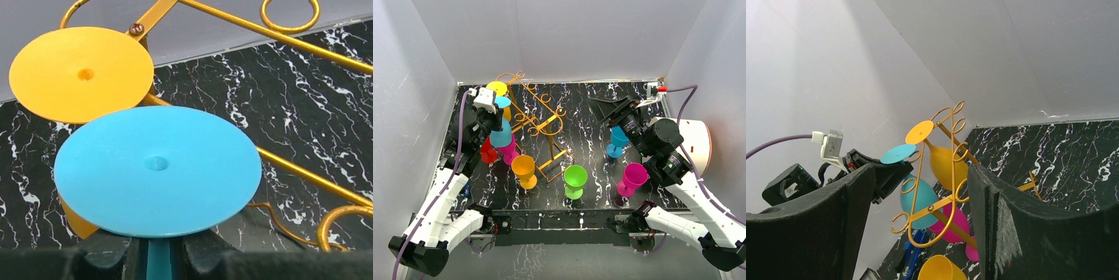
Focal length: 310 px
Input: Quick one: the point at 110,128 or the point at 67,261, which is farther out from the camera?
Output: From the camera's viewpoint, the farther of the point at 67,261 and the point at 110,128 is the point at 110,128.
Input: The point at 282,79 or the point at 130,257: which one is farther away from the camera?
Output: Between the point at 282,79 and the point at 130,257, the one lying at greater depth is the point at 282,79.
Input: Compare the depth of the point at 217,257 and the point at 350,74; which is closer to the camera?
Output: Of the point at 217,257 and the point at 350,74, the one in front from the camera's view is the point at 217,257.
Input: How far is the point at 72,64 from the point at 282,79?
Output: The distance of the point at 72,64 from the point at 282,79 is about 21.3 inches.
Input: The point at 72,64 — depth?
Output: The z-distance from the camera to the point at 72,64 is 6.4 inches.
